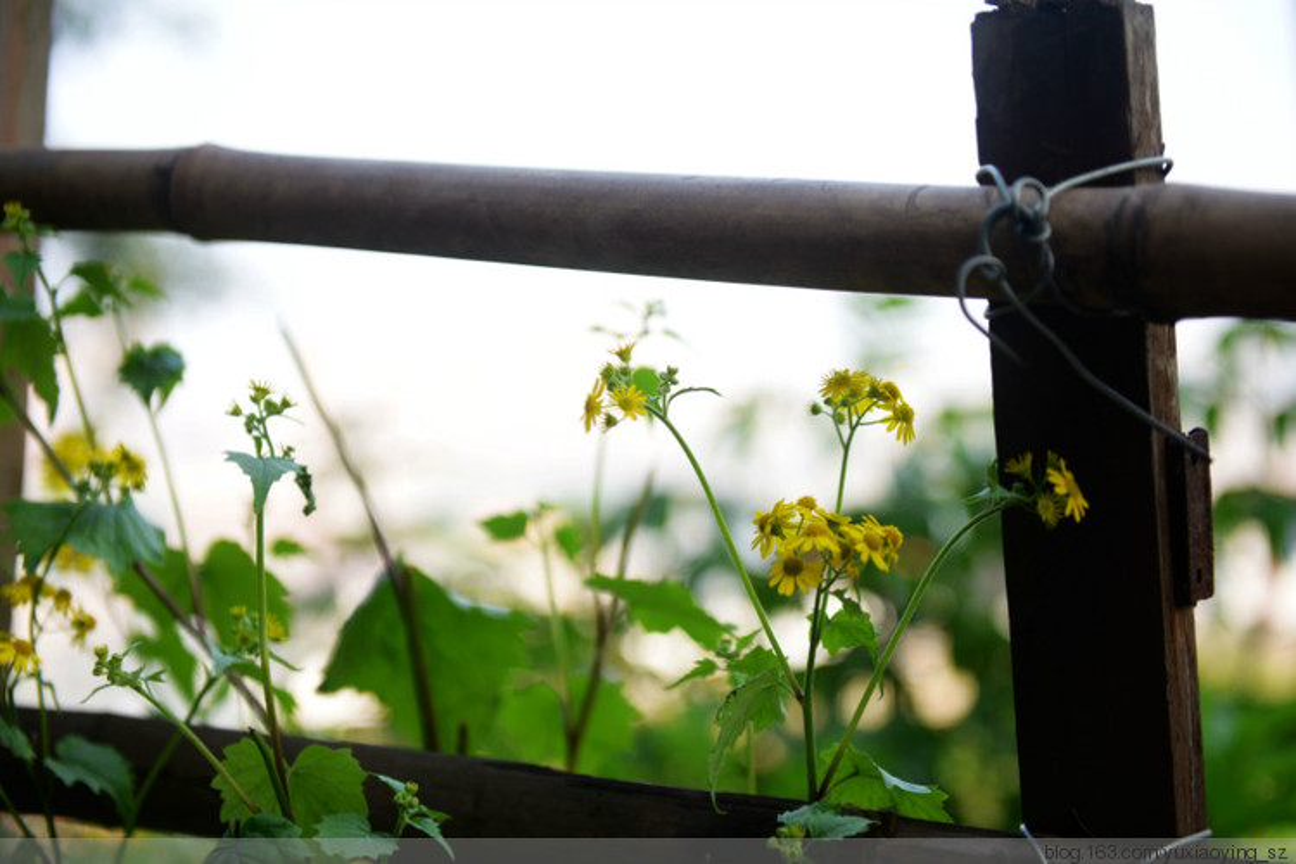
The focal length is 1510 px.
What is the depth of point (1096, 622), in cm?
70.9
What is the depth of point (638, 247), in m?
0.746
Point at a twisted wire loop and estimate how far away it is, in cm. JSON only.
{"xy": [1039, 232], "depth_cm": 63.9}
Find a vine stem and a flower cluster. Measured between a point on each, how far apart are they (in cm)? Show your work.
Vine stem: at (266, 650), depth ≈ 77.1 cm
Flower cluster: at (821, 545), depth ≈ 68.2 cm
Offset in the image plane ≈ 28.0 cm
Depth offset = 77.1 − 68.2 = 8.9 cm
Total distance = √(offset in the image plane² + depth offset²) = √(28.0² + 8.9²) = 29.4 cm
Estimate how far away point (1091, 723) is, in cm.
71.1
